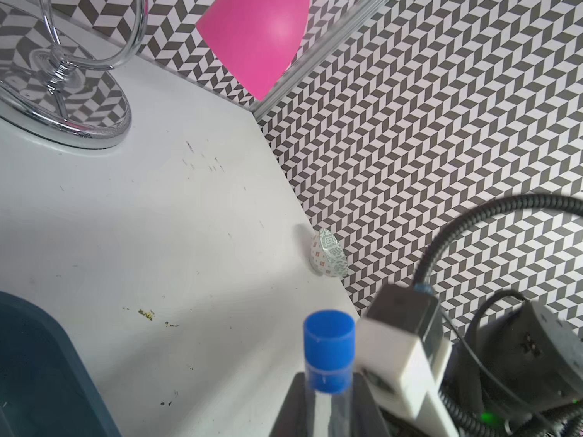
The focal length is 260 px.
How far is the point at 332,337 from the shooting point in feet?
0.215

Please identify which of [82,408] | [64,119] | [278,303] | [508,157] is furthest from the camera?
[508,157]

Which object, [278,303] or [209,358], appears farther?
[278,303]

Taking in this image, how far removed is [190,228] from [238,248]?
0.273 ft

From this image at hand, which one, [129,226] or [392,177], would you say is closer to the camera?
[129,226]

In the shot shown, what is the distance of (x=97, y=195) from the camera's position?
0.956 ft

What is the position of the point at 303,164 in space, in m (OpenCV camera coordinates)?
(0.041, -0.147, 0.764)

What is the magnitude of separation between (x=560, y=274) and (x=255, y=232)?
2.239 ft

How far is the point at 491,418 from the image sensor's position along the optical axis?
0.522 ft

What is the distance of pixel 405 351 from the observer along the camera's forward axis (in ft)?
0.337

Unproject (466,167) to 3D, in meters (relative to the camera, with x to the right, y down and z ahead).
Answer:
(0.418, -0.115, 0.589)

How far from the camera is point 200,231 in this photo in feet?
1.246

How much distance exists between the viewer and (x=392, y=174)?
0.661m

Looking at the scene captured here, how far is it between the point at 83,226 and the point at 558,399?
0.393 metres

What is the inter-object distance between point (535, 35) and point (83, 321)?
2.790ft

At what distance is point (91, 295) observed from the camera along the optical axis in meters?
0.241

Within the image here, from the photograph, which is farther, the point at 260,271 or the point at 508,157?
the point at 508,157

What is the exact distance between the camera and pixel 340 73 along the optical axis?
0.694m

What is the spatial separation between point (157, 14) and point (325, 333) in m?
0.554

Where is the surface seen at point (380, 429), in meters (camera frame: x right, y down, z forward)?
(0.022, 0.050, 0.061)

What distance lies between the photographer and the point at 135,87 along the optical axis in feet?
1.385

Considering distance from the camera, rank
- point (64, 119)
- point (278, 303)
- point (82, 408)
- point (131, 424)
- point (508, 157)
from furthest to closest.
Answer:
point (508, 157) > point (278, 303) > point (64, 119) > point (131, 424) > point (82, 408)

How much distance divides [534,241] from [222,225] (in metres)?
0.676
